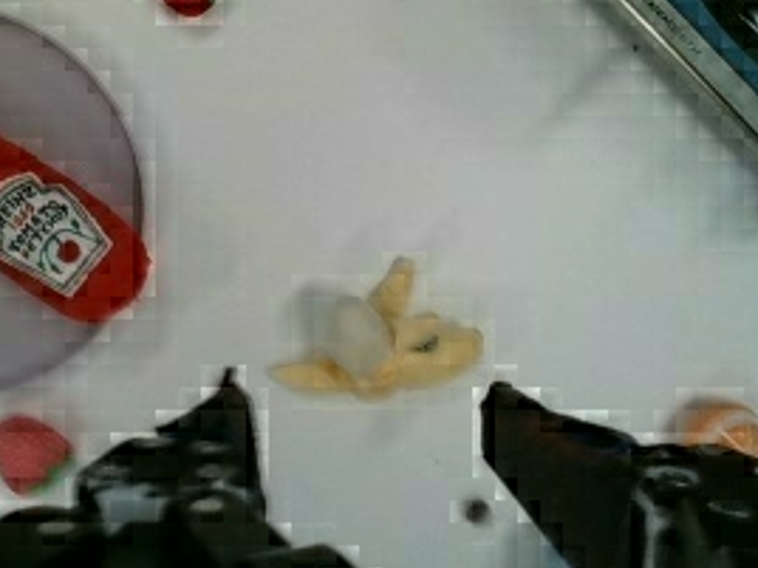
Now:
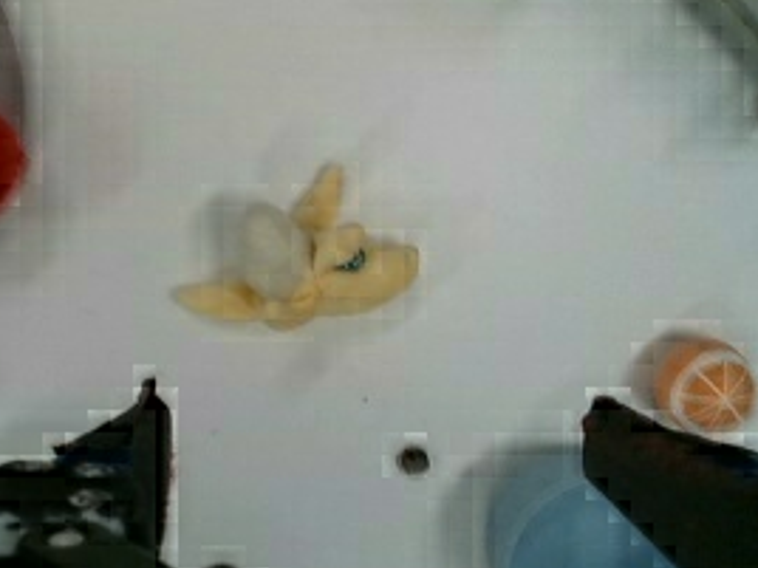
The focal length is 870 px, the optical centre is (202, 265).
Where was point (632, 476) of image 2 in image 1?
on the gripper
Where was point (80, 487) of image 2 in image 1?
on the gripper
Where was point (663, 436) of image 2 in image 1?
on the gripper
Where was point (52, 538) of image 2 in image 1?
on the gripper
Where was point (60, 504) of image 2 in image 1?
on the gripper
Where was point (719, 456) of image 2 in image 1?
on the gripper
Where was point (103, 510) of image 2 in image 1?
on the gripper
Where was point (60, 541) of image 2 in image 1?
on the gripper
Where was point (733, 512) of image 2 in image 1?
on the gripper
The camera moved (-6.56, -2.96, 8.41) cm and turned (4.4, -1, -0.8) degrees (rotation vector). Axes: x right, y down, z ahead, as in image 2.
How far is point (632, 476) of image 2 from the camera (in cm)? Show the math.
Match in image 1: it moves with the camera, so can't triangulate
Estimated depth: about 15.2 cm
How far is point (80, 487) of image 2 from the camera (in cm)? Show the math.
Match in image 1: it moves with the camera, so can't triangulate
Estimated depth: about 11.7 cm
